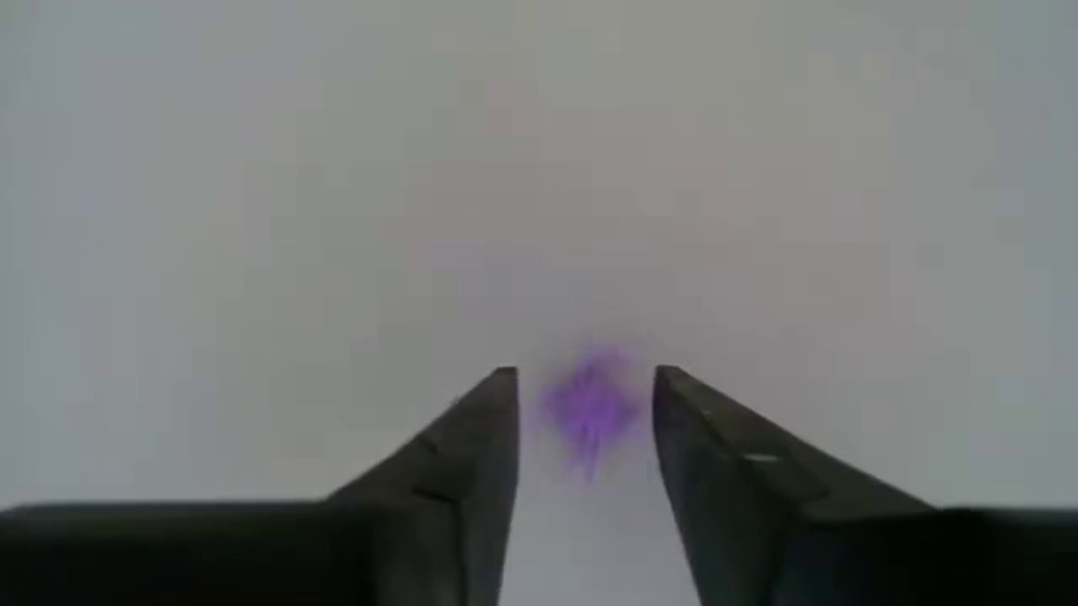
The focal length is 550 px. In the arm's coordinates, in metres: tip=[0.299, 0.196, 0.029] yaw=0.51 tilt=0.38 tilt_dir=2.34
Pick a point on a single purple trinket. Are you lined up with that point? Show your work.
Single purple trinket: at (588, 413)
Spot straight below the gripper: (591, 376)
Gap right in the picture ≈ 0.000 m
Gap up in the picture ≈ -0.009 m
Picture right, in the arm's axes = (cos(yaw), sin(yaw)) = (cos(0.51), sin(0.51)) = (0.873, 0.488)
Picture up, in the arm's axes = (-sin(yaw), cos(yaw)) = (-0.488, 0.873)
Move = gap right * picture right + gap up * picture up = 0.000 * (0.873, 0.488) + (-0.009) * (-0.488, 0.873) = (0.004, -0.008) m
Target = tip + move = (0.299, 0.196) + (0.004, -0.008) = (0.303, 0.188) m
Distance to move = sqrt(0.004^2 + (-0.008)^2) = 0.009 m
Lined up (within 0.02 m)? 0.009 < 0.02, so yes
